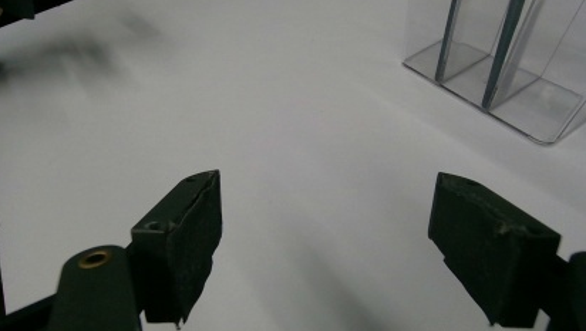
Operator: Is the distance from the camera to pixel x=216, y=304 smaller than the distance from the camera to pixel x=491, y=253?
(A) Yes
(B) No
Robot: (B)
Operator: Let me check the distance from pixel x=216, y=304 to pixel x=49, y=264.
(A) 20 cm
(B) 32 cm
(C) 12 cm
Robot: (C)
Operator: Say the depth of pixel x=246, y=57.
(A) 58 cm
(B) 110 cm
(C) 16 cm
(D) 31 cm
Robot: (D)
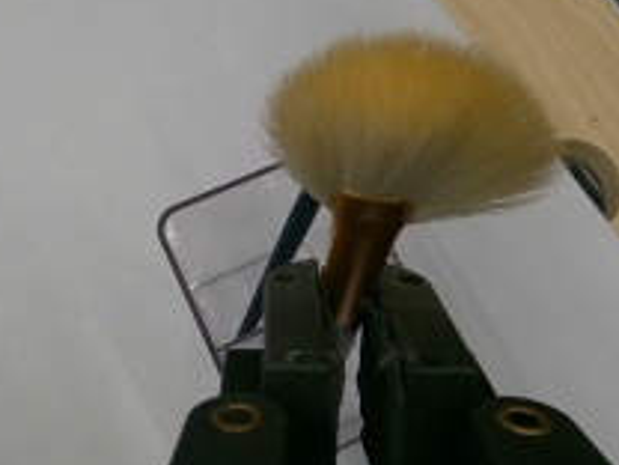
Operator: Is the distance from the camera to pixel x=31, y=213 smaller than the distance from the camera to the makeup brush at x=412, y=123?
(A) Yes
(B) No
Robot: (B)
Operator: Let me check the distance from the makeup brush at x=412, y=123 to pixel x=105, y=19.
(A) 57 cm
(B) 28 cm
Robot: (B)
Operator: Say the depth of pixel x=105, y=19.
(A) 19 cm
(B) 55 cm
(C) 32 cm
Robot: (C)
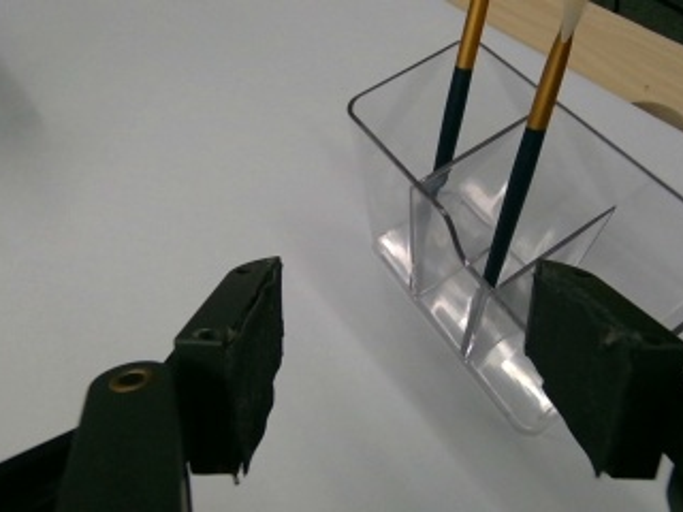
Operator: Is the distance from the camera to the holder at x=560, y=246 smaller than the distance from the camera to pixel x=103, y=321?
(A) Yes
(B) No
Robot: (A)
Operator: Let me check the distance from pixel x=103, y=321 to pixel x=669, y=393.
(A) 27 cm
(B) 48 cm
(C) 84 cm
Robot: (A)
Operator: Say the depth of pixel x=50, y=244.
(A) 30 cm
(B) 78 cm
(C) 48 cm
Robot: (A)
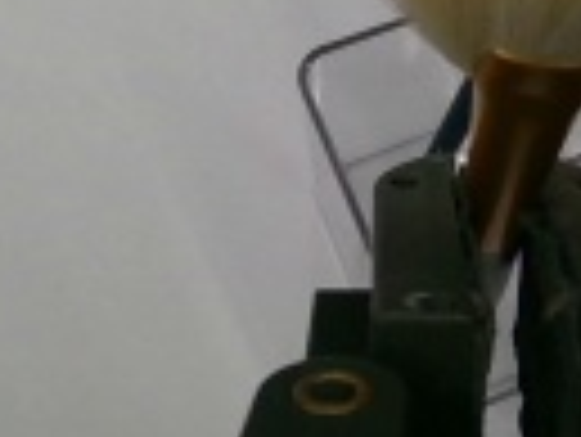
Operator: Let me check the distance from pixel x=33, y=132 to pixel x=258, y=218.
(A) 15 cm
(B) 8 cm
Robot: (B)
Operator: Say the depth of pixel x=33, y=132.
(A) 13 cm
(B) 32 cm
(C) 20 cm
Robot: (B)
